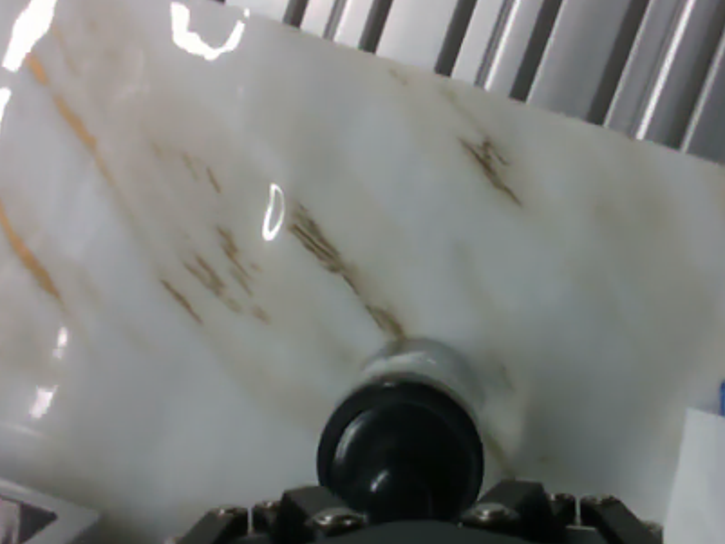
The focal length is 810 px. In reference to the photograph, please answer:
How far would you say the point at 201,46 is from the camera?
0.418 metres

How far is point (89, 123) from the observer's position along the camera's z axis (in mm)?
428

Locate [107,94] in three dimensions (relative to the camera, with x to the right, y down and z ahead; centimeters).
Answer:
(-12.8, -9.0, 42.6)

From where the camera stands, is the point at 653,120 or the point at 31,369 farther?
the point at 31,369

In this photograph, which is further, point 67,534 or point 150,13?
point 150,13

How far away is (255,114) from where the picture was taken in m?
0.416

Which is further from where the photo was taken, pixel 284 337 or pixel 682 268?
pixel 284 337

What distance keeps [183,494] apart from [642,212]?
0.905 feet

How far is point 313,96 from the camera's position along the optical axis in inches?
16.22

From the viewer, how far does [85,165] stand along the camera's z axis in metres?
0.430

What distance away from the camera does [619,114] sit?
396 mm

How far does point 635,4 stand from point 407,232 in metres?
0.158

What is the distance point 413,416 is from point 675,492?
0.168m

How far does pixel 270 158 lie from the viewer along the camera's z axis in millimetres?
417

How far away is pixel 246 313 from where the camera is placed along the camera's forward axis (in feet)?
1.393

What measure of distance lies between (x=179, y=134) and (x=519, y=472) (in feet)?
0.798

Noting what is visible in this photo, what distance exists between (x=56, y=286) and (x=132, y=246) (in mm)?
45

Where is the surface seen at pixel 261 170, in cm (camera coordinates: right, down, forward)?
(-5.1, -5.1, 41.8)

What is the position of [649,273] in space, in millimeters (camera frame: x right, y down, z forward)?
(143, 1, 397)

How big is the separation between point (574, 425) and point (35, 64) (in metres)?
0.328

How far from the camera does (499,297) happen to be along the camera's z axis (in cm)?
40.7
